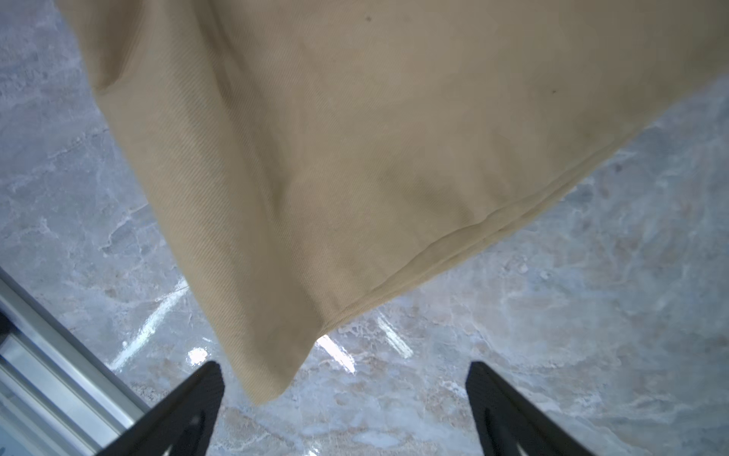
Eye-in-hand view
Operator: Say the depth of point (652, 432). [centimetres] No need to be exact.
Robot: around 20 centimetres
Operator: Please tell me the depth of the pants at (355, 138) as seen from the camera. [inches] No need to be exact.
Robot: around 6 inches
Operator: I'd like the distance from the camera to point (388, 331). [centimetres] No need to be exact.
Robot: around 20 centimetres
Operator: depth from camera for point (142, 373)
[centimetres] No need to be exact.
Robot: around 21 centimetres
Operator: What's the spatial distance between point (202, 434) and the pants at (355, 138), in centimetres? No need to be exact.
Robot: around 15 centimetres
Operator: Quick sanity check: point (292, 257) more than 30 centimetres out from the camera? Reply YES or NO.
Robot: NO
